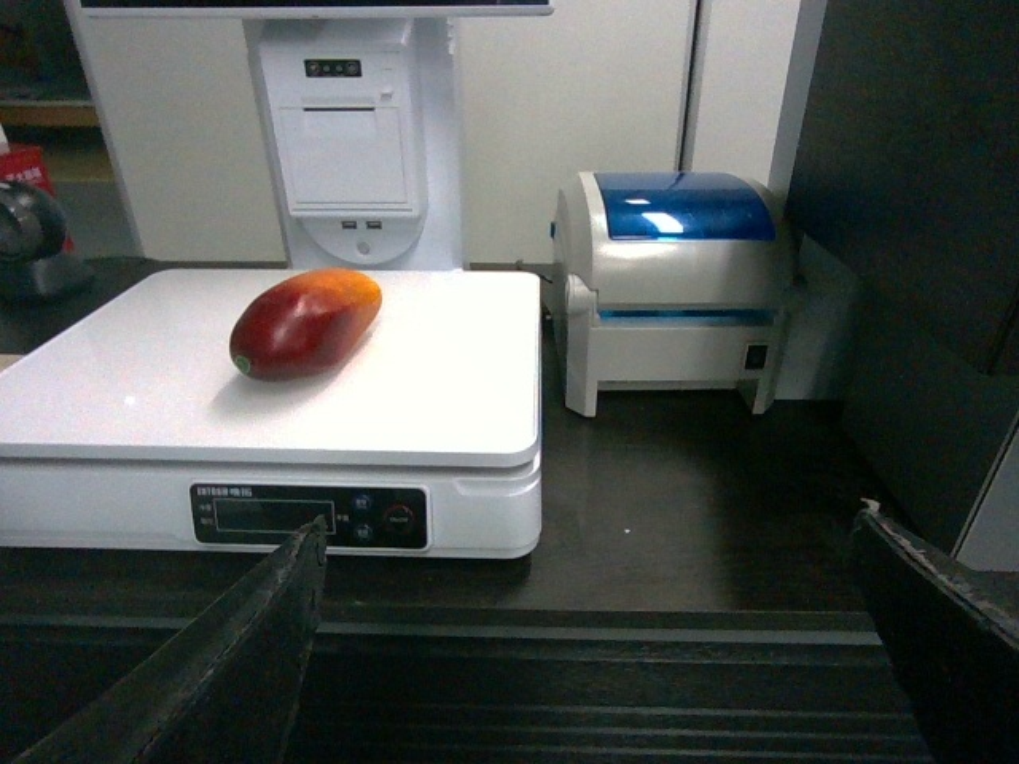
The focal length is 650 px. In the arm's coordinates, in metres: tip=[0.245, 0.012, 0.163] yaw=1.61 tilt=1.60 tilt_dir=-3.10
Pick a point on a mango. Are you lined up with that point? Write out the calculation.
Mango: at (304, 323)
Going straight down, the gripper lands: below the image
Gap right in the image ≈ -0.139 m
Gap up in the image ≈ 0.272 m
Image right, in the arm's axes = (cos(yaw), sin(yaw)) = (cos(1.61), sin(1.61)) = (-0.039, 0.999)
Image up, in the arm's axes = (-sin(yaw), cos(yaw)) = (-0.999, -0.039)
Move = gap right × image right + gap up × image up = -0.139 × (-0.039, 0.999) + 0.272 × (-0.999, -0.039) = (-0.266, -0.149) m
New position = tip + move = (0.245, 0.012) + (-0.266, -0.149) = (-0.021, -0.137) m
Length of the move = √((-0.266)² + (-0.149)²) = 0.305 m
Lined up (within 0.02 m)? 0.305 ≥ 0.02, so no
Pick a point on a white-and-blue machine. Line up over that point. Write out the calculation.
White-and-blue machine: at (679, 288)
Going straight down, the gripper lands: below the image
Gap right in the image ≈ 0.104 m
Gap up in the image ≈ 0.383 m
Image right, in the arm's axes = (cos(yaw), sin(yaw)) = (cos(1.61), sin(1.61)) = (-0.039, 0.999)
Image up, in the arm's axes = (-sin(yaw), cos(yaw)) = (-0.999, -0.039)
Move = gap right × image right + gap up × image up = 0.104 × (-0.039, 0.999) + 0.383 × (-0.999, -0.039) = (-0.387, 0.089) m
New position = tip + move = (0.245, 0.012) + (-0.387, 0.089) = (-0.142, 0.101) m
Length of the move = √((-0.387)² + 0.089²) = 0.397 m
Lined up to begin with (within 0.02 m)? 0.397 ≥ 0.02, so no
